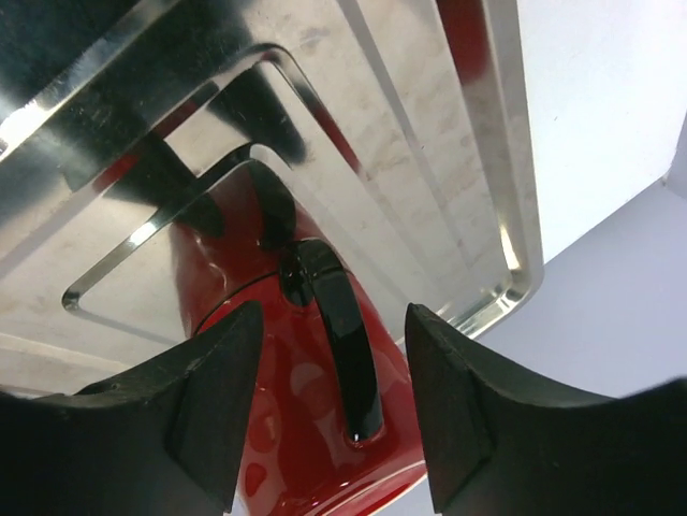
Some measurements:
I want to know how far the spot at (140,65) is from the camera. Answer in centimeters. 9.8
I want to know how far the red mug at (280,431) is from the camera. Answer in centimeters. 13.6
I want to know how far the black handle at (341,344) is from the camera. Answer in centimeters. 12.7
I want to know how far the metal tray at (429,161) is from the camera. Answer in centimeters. 17.2
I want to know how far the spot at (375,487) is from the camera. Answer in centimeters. 13.6
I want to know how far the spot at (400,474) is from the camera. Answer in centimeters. 13.8
